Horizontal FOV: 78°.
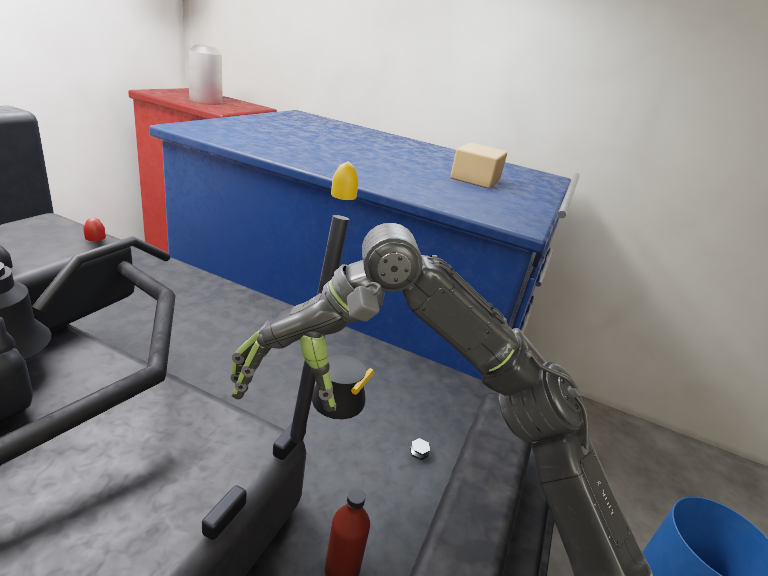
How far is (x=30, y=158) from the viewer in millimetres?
1542

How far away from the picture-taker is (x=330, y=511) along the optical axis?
1133 millimetres

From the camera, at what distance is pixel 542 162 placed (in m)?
2.58

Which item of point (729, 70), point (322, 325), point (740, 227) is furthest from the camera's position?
point (740, 227)

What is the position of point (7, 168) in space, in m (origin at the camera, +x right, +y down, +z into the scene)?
(-1.184, -0.376, 1.490)

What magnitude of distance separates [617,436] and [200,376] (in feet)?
7.71

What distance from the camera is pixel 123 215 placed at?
3.23m

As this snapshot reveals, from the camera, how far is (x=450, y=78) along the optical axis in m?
2.61

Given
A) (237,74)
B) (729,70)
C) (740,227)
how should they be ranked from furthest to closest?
(237,74) > (740,227) > (729,70)

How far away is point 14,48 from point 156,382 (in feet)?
7.87

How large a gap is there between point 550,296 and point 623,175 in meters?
0.78

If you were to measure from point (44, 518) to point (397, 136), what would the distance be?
7.718 ft

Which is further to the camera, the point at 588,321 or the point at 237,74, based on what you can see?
the point at 237,74

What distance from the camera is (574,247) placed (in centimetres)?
267.5

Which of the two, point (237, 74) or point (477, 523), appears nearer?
point (477, 523)

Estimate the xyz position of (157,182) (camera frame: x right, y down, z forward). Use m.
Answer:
(-1.441, -0.671, 3.013)

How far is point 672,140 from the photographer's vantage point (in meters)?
2.30

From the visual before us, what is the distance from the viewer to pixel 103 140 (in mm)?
2917

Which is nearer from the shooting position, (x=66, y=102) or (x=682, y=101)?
(x=682, y=101)

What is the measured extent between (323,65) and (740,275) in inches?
101.13

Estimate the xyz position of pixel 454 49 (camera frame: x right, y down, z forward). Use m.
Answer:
(0.379, -1.281, 2.543)

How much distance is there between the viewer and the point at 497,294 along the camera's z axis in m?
1.68

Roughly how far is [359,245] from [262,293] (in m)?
0.47
